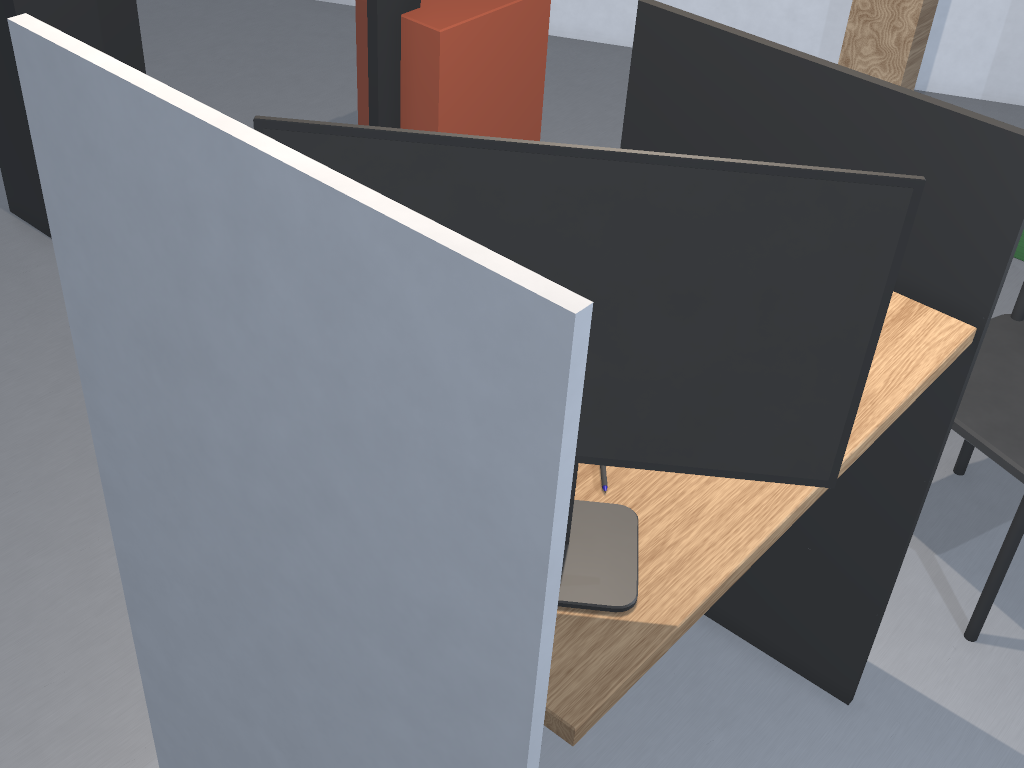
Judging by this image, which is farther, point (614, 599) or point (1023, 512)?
point (1023, 512)

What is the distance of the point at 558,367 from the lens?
88.3 centimetres

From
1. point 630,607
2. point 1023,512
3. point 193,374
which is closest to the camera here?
point 193,374

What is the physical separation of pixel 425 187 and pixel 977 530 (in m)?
2.111

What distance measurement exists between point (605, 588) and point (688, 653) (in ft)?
3.891

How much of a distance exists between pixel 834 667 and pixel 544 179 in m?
1.586

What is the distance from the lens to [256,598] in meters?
1.403

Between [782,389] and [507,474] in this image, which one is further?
[782,389]

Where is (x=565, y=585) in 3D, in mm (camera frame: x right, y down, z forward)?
(61, 229, 1405)

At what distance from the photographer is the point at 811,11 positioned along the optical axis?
15.371ft

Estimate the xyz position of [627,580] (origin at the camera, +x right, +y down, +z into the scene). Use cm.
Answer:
(13.3, 22.5, 141.6)

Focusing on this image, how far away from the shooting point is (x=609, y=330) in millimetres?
1249

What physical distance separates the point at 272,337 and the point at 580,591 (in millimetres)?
490

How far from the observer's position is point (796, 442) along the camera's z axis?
1.318 m

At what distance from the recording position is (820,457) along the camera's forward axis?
1.328 metres

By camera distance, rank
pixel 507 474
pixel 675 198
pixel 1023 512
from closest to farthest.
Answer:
pixel 507 474 → pixel 675 198 → pixel 1023 512

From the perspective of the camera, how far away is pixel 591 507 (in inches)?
59.35

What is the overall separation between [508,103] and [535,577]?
8.562 ft

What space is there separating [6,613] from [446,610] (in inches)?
66.47

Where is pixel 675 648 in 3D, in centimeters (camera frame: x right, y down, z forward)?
(33.5, 54.2, 252.7)

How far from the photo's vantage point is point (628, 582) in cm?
141.4

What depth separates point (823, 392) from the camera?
50.16 inches

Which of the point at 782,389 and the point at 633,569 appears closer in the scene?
the point at 782,389
